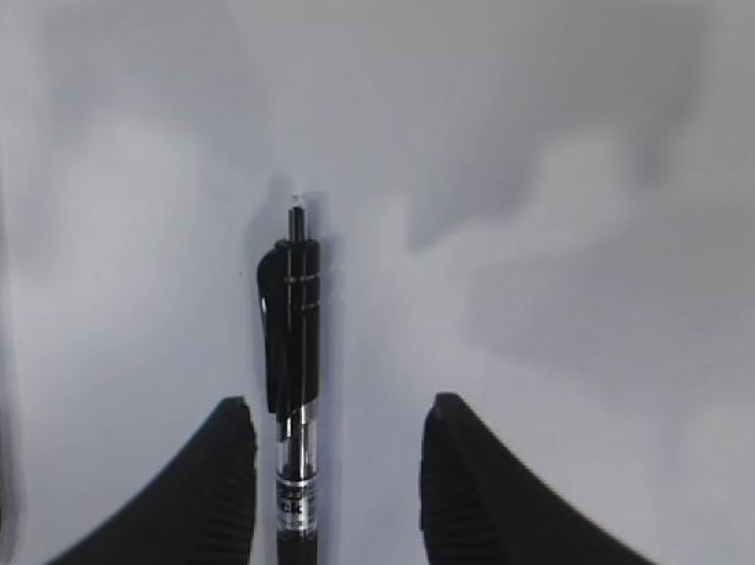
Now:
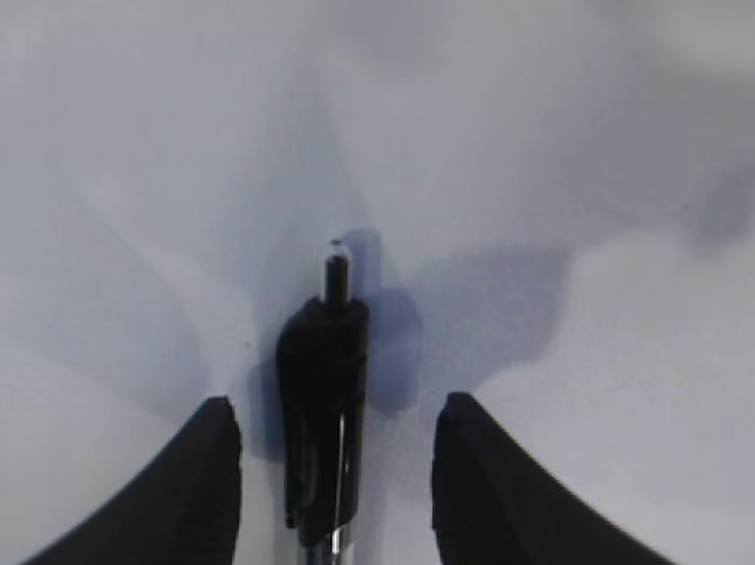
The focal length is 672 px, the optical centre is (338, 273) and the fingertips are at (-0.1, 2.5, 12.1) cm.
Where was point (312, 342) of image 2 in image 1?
[281, 264]
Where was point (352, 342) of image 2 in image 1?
[309, 266]
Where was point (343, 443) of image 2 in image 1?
[306, 340]
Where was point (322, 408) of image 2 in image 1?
[289, 312]
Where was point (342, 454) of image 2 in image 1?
[305, 348]
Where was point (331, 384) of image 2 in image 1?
[295, 296]
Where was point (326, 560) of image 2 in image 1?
[295, 430]
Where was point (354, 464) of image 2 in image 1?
[314, 357]
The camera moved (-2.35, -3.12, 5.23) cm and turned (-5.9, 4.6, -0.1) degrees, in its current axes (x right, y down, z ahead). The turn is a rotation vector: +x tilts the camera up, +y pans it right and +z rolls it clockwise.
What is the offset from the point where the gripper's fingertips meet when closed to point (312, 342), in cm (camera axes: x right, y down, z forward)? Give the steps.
Match in image 1: (281, 264)
Lens distortion: small
Corrected for the turn = (281, 264) rotated by (5.9, -4.6, 0.1) degrees = (226, 194)
Disparity in y = 194 - 342 = -148 px
Pixels from centre = 194 - 273 = -79 px
Depth = (focal length * move down - pixels from centre * move ahead) / disparity = (672 * (-3.12) - (-79) * 5.23) / (-148) = (-2096.64 - (-413.17)) / (-148) = -1683.47 / (-148) = 11.4 cm
Right of the camera = (x - centre x) * depth / focal length = (312 - 338) * 11.4 / 672 = -0.4 cm
Down from the camera = (y - centre y) * depth / focal length = (342 - 273) * 11.4 / 672 = 1.2 cm
From the fingertips = (right, down, depth) - fingertips = (-0.4, 1.2, 11.4) - (-0.1, 2.5, 12.1) = (-0.3, -1.3, -0.7) cm
Is that point where the fingertips would close? maybe
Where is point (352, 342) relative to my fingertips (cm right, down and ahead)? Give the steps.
Match in image 1: (309, 266)
Lens distortion: small
Corrected for the turn = (309, 266) rotated by (5.9, -4.6, 0.1) degrees = (254, 196)
Disparity in y = 196 - 342 = -146 px
Pixels from centre = 196 - 273 = -77 px
Depth = (focal length * move down - pixels from centre * move ahead) / disparity = (672 * (-3.12) - (-77) * 5.23) / (-146) = (-2096.64 - (-402.71)) / (-146) = -1693.93 / (-146) = 11.6 cm
Right of the camera = (x - centre x) * depth / focal length = (352 - 338) * 11.6 / 672 = 0.2 cm
Down from the camera = (y - centre y) * depth / focal length = (342 - 273) * 11.6 / 672 = 1.2 cm
From the fingertips = (right, down, depth) - fingertips = (0.2, 1.2, 11.6) - (-0.1, 2.5, 12.1) = (0.3, -1.3, -0.5) cm
Is that point where the fingertips would close? maybe
